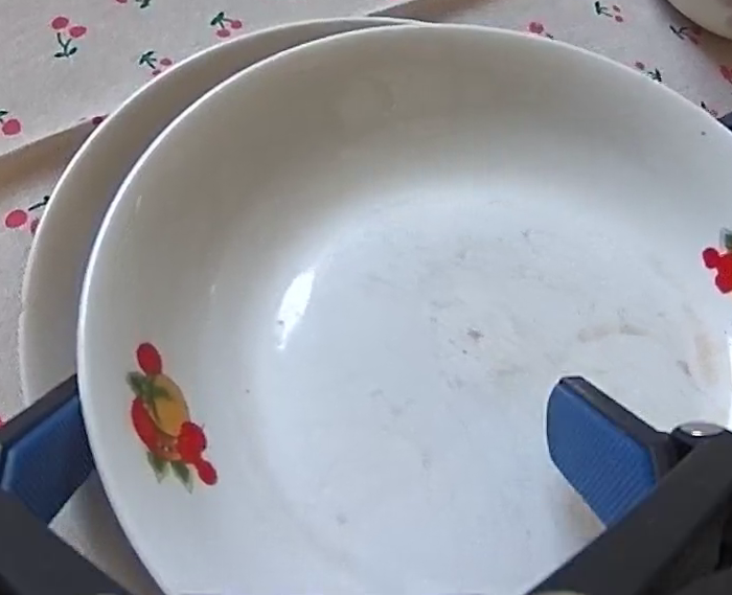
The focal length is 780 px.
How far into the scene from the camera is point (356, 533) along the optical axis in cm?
15.4

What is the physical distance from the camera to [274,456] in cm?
15.8

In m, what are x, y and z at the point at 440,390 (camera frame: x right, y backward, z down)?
(0.017, -0.173, 0.021)

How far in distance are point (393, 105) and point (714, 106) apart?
16.3cm

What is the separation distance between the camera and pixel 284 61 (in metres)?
0.176

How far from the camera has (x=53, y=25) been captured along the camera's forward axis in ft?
0.774

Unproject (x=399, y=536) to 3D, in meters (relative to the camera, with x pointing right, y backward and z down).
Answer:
(0.007, -0.155, 0.049)

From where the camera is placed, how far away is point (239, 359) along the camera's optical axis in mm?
164

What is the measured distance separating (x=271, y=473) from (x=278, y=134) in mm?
76

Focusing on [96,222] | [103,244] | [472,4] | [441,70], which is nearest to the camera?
[103,244]

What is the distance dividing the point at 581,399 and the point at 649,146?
8.4 cm

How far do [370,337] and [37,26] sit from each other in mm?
160

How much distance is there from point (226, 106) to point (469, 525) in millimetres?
105

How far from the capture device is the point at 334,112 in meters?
0.182

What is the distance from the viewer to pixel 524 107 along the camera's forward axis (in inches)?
7.57

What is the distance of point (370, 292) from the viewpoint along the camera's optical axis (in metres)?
0.180

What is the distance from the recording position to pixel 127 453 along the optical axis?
13.1 cm

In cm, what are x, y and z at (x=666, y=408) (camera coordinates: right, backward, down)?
(7.1, -17.5, 2.8)

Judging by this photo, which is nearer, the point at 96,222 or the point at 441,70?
the point at 96,222

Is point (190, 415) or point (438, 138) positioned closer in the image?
point (190, 415)

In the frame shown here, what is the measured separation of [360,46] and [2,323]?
0.390ft

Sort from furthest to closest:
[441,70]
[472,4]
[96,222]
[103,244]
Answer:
[472,4] → [441,70] → [96,222] → [103,244]
